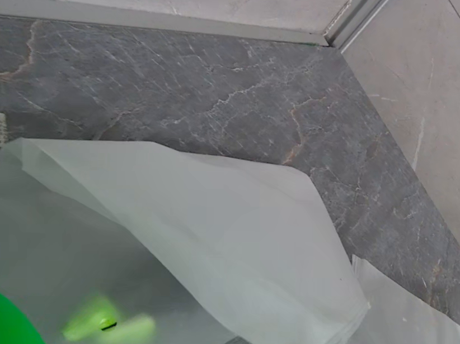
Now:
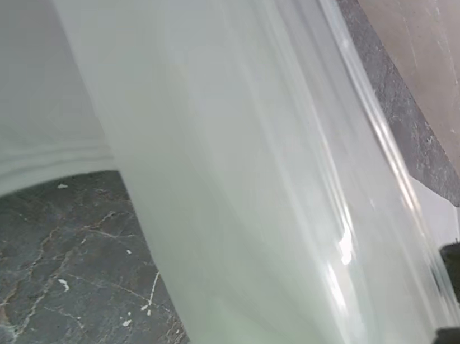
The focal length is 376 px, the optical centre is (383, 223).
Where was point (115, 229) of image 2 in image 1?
out of view
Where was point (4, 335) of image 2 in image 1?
out of view
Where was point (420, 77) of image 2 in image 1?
out of view
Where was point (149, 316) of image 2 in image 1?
out of view
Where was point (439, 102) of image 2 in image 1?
out of view
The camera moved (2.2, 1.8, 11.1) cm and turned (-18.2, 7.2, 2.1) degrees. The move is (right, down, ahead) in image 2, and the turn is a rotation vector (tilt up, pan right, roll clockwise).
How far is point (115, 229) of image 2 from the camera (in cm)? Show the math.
Same point in image 1: out of view, so can't triangulate
Depth by eye ≈ 20.1 cm
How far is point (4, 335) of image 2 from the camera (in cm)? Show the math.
Same point in image 1: out of view, so can't triangulate
Depth by eye ≈ 15.9 cm
